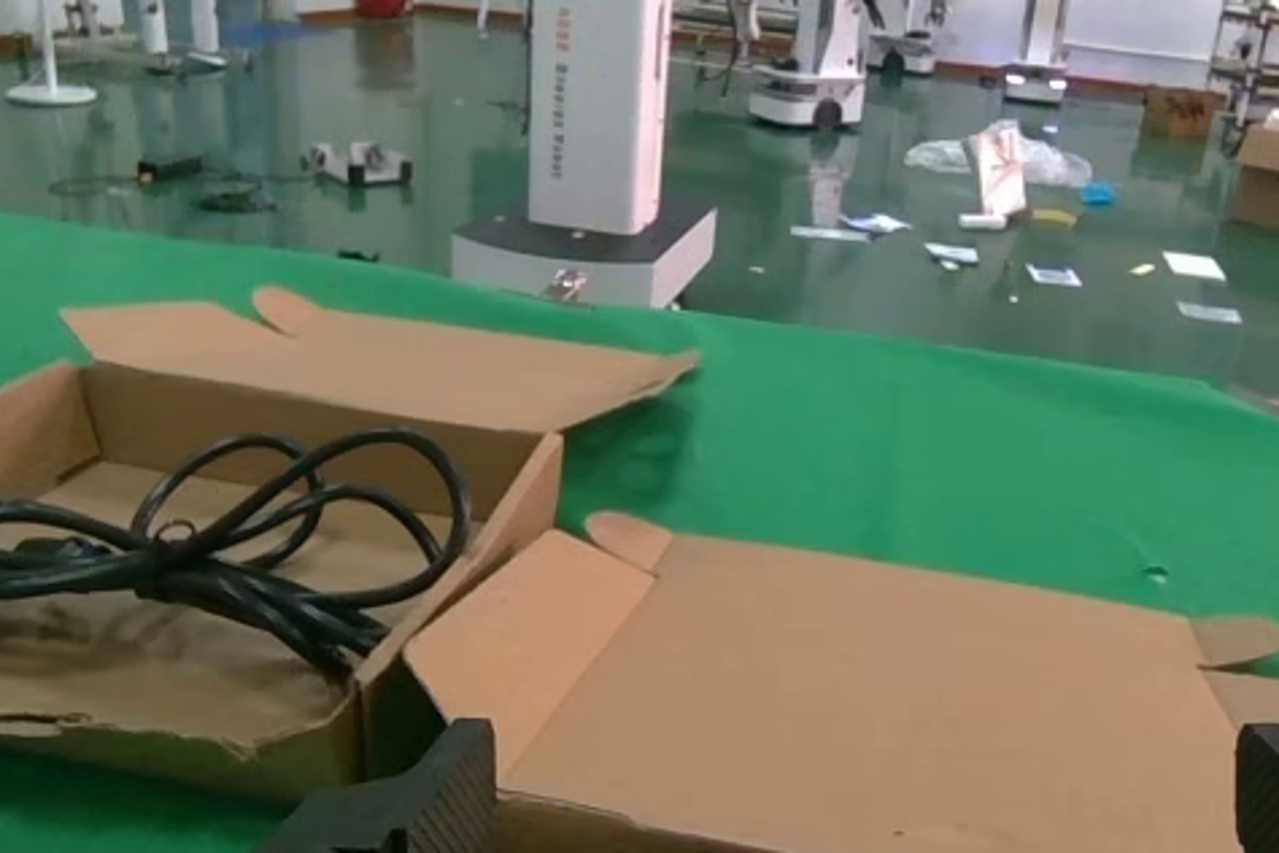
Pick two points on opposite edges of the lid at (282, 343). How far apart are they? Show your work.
Actual size ~ 30.8 cm
Edge pixels: (66, 310), (645, 399)
Size in pixels = sqrt((645 - 66)**2 + (399 - 310)**2) = 586 px
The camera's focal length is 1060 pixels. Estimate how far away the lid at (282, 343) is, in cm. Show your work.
Depth = focal length * actual size / size in pixels = 1060 * 30.8 / 586 = 55.7 cm
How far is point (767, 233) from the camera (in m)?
3.782
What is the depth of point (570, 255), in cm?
244.2
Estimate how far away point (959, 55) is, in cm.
675.1
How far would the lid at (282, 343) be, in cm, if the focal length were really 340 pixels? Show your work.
Depth = focal length * actual size / size in pixels = 340 * 30.8 / 586 = 17.9 cm
